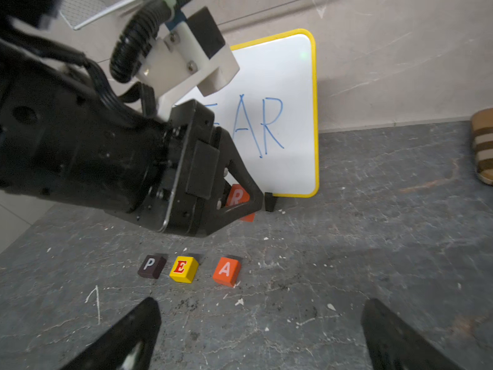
left-right and up-down from the gripper's centerline to the whiteboard near (263,107): Left by 0.2 inches and up by 1.9 inches
the whiteboard near (263,107) forward distance from tips along the approach axis: 10.2 inches
gripper advance to level with the yellow block near (184,268): 6.2 inches
the yellow block near (184,268) sideways correction: Left by 4.6 inches
